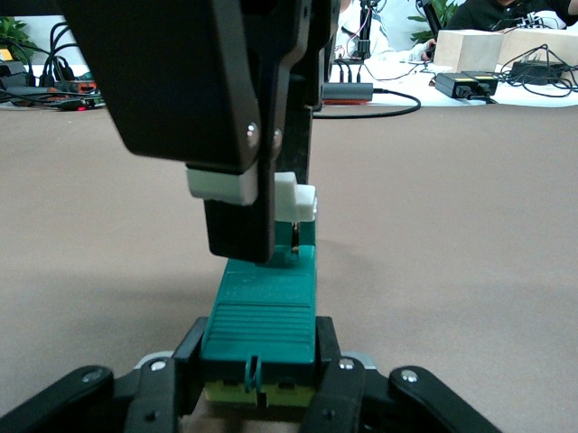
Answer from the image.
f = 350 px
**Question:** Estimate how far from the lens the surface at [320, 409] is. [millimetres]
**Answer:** 87 millimetres

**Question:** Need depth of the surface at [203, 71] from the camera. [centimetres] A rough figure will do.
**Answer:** 8 centimetres

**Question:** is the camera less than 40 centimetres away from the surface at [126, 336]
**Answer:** yes

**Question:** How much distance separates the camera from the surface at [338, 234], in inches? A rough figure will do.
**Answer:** 10 inches

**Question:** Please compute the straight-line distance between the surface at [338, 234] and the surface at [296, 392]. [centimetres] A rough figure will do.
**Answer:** 13 centimetres

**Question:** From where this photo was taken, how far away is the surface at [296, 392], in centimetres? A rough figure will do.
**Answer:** 13 centimetres

